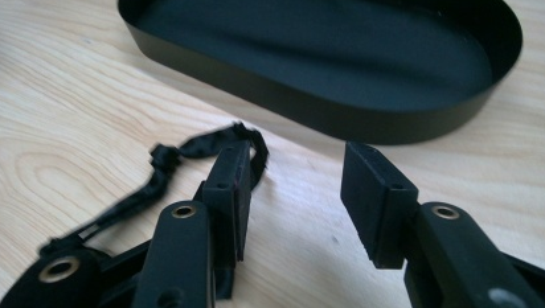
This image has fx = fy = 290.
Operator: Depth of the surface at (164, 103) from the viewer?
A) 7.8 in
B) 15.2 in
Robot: A
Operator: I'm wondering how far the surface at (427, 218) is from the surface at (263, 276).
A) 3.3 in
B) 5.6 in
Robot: A
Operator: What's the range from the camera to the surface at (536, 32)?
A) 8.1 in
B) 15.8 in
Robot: A
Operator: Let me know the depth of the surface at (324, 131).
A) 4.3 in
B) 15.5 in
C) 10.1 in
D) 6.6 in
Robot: D
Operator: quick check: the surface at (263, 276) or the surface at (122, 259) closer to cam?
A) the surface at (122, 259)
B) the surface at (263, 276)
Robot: A
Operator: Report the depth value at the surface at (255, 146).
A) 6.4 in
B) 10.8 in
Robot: A
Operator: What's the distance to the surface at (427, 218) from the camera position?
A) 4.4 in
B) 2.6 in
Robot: B
